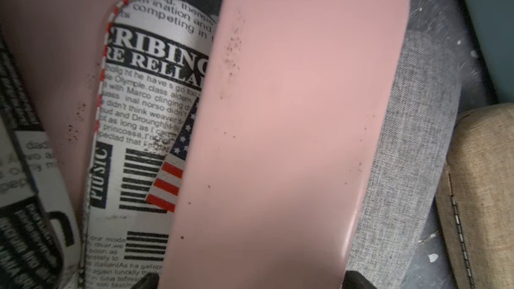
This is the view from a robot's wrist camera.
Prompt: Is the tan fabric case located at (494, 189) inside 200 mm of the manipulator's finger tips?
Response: Yes.

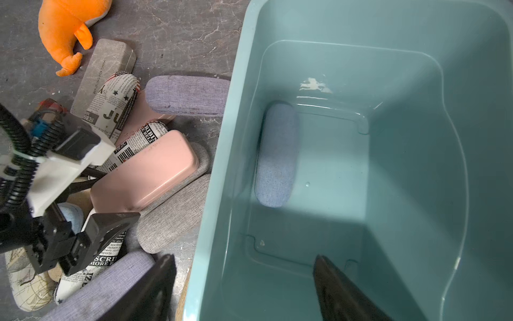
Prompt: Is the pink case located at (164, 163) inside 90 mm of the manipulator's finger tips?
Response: No.

